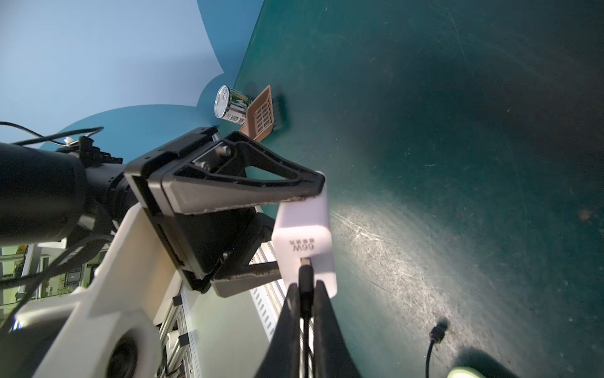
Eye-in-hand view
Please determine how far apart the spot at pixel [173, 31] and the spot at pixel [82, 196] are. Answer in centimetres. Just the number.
52.3

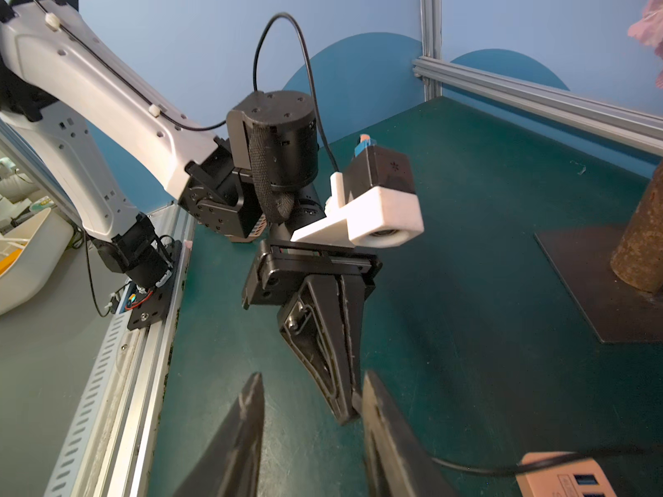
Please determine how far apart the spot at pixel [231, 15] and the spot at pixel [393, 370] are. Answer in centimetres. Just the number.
70.6

